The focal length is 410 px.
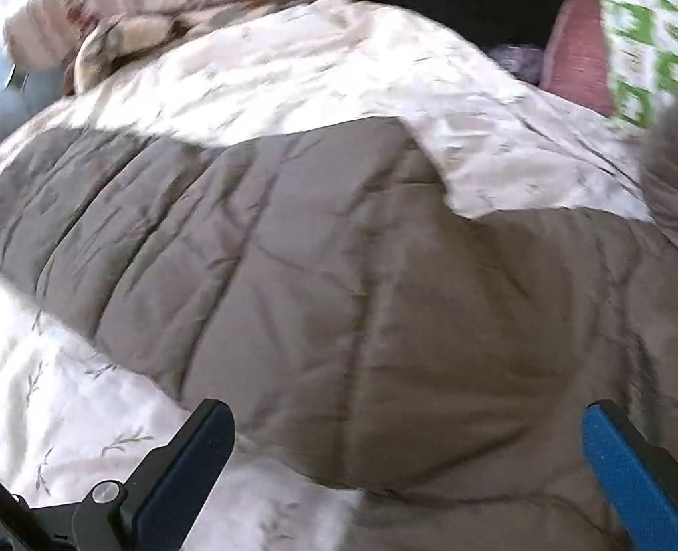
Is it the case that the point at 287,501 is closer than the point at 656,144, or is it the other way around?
the point at 287,501

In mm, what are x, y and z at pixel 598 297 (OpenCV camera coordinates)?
(146, 12, 200)

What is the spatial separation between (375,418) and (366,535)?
4.7cm

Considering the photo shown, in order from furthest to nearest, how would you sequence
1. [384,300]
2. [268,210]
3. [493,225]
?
[493,225], [268,210], [384,300]

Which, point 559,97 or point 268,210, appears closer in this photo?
point 268,210

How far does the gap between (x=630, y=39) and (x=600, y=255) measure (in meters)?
0.213

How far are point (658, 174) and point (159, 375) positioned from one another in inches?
13.30

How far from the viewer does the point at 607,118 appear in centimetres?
31.1

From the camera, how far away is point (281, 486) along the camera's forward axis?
0.156 m

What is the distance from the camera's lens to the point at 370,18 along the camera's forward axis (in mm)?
388

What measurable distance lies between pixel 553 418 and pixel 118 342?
0.199 meters

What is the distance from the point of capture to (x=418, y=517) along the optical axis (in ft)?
0.425

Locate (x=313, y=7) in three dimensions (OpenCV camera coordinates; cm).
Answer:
(-4.0, -29.1, 38.1)

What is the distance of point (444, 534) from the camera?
4.74 inches

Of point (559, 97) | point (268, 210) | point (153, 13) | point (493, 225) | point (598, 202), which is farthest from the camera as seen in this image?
point (153, 13)

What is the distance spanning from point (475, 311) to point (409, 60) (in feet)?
1.058

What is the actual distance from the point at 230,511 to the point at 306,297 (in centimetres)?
9.6

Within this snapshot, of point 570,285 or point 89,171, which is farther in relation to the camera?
point 89,171

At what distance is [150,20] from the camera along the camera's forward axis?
38.1 centimetres

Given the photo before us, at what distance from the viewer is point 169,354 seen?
164 mm

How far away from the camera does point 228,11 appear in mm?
396

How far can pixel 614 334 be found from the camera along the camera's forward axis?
18.2 cm

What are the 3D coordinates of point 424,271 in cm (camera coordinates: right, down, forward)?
(3.3, -0.2, 15.6)
